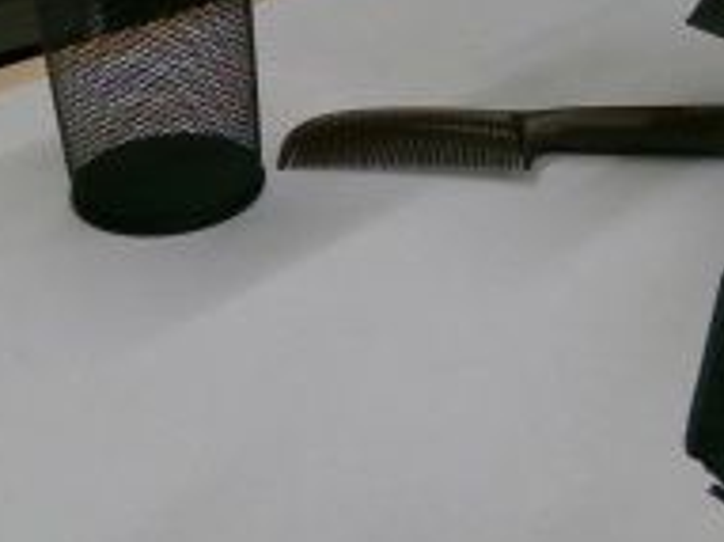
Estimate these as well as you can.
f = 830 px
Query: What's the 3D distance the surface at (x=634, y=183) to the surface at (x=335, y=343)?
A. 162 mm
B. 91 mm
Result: A.
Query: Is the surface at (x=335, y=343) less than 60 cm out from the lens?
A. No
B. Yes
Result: B.
